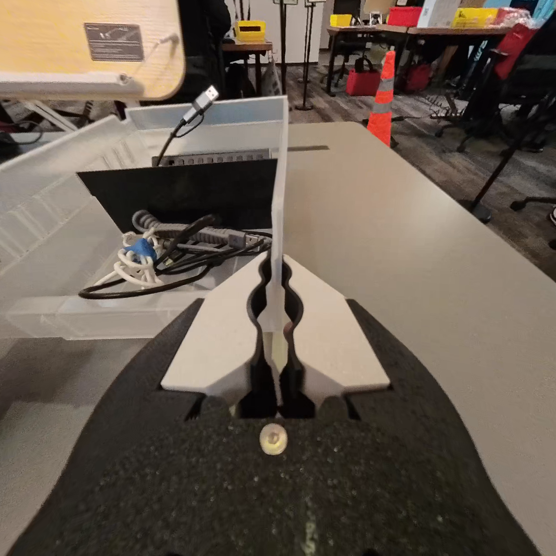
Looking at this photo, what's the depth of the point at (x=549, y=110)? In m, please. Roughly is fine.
The depth is 2.08 m.
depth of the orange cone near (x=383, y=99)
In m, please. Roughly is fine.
That's 1.46 m.
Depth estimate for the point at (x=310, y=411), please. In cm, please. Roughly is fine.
16 cm.
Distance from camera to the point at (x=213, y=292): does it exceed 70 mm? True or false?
true
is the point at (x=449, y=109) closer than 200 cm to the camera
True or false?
false
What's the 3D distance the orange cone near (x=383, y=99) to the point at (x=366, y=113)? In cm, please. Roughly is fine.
Approximately 188 cm.
